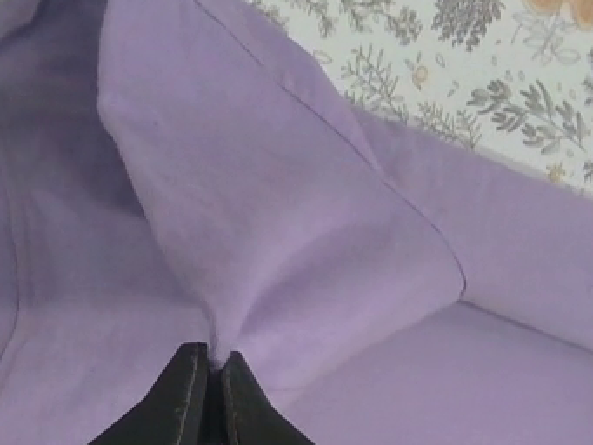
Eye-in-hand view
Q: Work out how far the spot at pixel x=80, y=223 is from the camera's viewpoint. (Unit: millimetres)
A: Maybe 290 mm.
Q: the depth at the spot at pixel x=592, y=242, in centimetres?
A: Looks like 47.9 cm.
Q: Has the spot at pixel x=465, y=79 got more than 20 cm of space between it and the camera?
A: Yes
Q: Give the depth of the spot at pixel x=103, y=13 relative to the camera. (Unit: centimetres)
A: Estimated at 27.4 cm.
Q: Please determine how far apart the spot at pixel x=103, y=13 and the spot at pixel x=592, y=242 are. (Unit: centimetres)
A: Best guess: 35.5 cm.
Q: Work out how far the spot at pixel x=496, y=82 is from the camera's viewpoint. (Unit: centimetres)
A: I'd estimate 40.7 cm.
